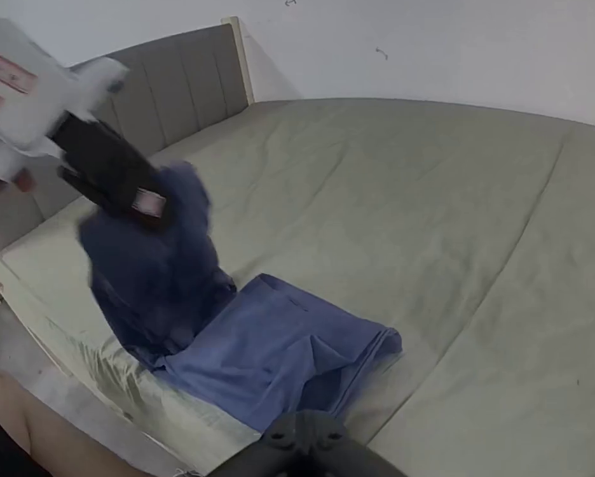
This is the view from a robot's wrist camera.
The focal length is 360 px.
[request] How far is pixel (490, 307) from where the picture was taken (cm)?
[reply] 36 centimetres
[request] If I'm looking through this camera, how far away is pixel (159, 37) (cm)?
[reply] 155 centimetres
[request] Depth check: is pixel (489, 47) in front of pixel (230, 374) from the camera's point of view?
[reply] no
